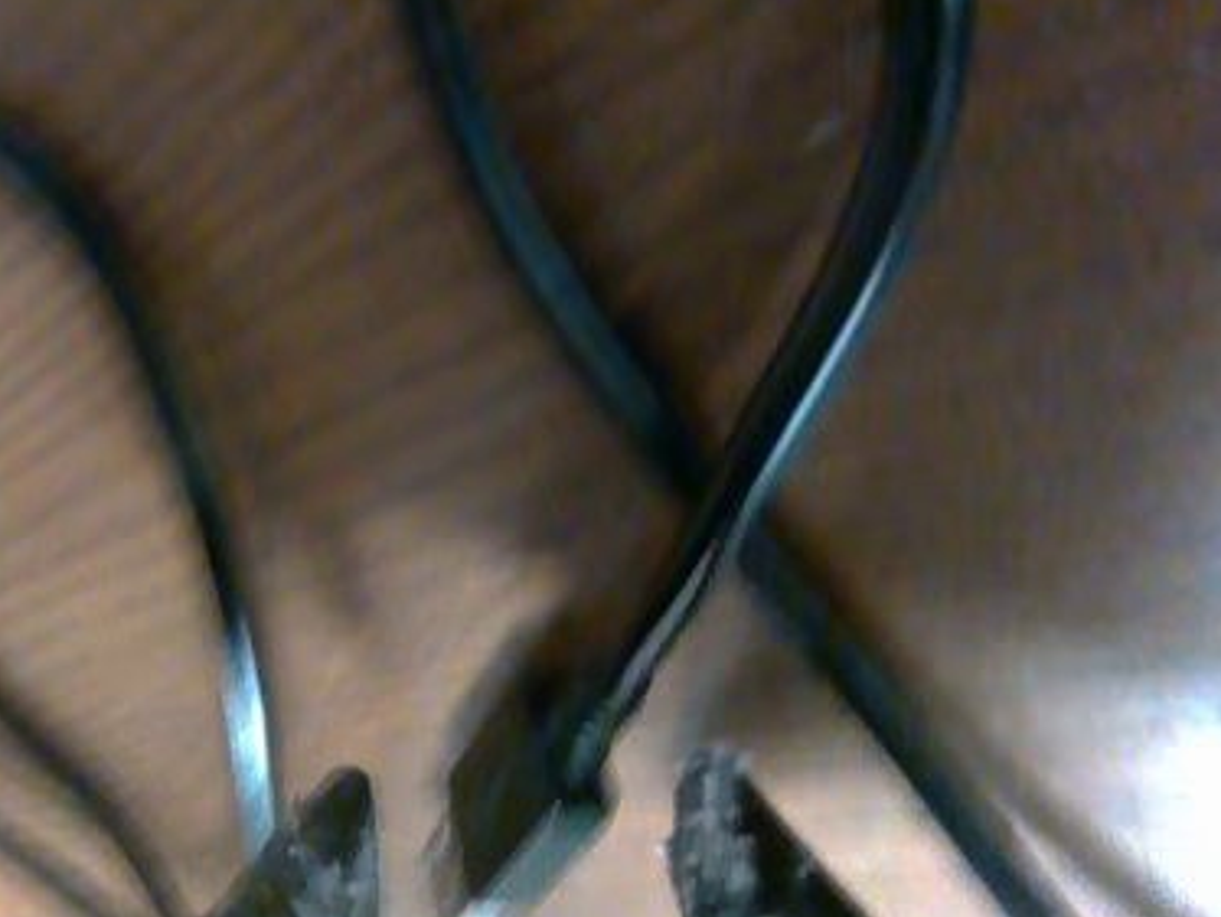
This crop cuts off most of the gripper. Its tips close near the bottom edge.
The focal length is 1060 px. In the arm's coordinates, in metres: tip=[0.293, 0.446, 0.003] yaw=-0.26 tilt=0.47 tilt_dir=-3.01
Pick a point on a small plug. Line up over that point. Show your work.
Small plug: pixel (527, 820)
Where the gripper would land: (512, 869)
Offset right in the image: about 0.001 m
Offset up in the image: about 0.005 m
Image right, in the arm's axes = (cos(yaw), sin(yaw)) = (cos(-0.26), sin(-0.26)) = (0.966, -0.257)
Image up, in the arm's axes = (-sin(yaw), cos(yaw)) = (0.257, 0.966)
Move = offset right * image right + offset up * image up = 0.001 * (0.966, -0.257) + 0.005 * (0.257, 0.966) = (0.002, 0.005) m
Goal = tip + move = (0.293, 0.446) + (0.002, 0.005) = (0.295, 0.451) m
Distance to move = sqrt(0.002^2 + 0.005^2) = 0.005 m
Lined up already (within 0.02 m)? 0.005 < 0.02, so yes
